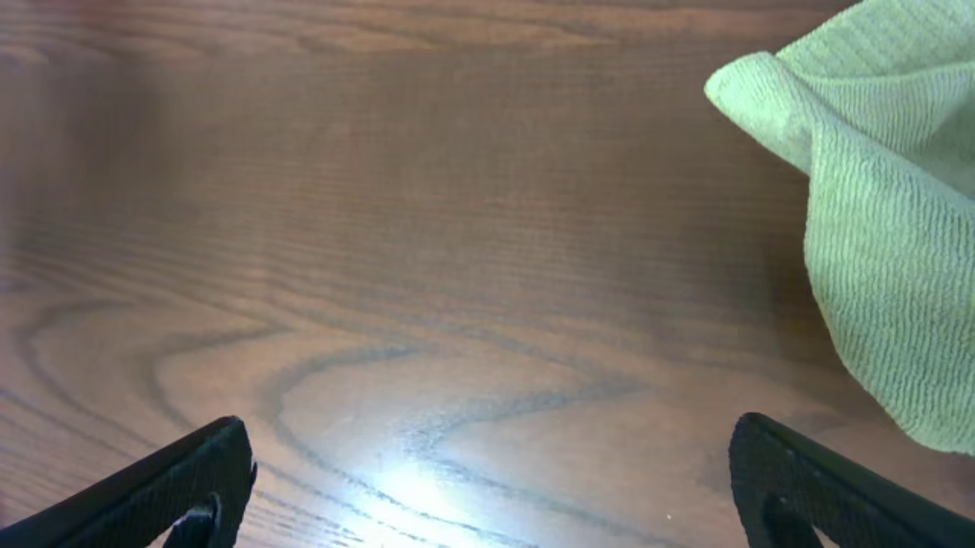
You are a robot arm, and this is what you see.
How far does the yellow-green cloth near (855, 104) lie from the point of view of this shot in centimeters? 21.8 cm from the camera.
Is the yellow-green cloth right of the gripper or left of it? For the yellow-green cloth, it's right.
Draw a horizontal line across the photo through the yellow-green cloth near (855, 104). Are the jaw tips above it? No.
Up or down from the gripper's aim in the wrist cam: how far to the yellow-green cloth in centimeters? Should be 4.9 cm up.
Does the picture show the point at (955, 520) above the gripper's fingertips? No.
